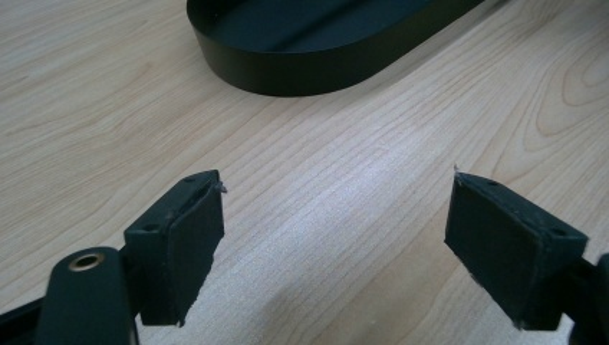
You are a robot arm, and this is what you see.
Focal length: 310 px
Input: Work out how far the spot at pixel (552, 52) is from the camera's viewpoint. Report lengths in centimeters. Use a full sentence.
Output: The range from the camera to the spot at pixel (552, 52) is 19.5 cm.
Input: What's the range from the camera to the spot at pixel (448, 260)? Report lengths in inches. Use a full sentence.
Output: The depth of the spot at pixel (448, 260) is 5.1 in.
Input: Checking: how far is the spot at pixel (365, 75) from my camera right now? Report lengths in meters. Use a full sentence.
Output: Seen from the camera, the spot at pixel (365, 75) lies at a depth of 0.192 m.
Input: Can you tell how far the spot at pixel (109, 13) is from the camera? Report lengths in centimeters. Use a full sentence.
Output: The distance from the camera to the spot at pixel (109, 13) is 27.4 cm.
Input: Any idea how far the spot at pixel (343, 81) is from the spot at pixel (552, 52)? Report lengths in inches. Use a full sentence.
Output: A straight line from the spot at pixel (343, 81) to the spot at pixel (552, 52) would be 5.3 in long.
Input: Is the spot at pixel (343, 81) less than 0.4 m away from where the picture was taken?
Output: Yes
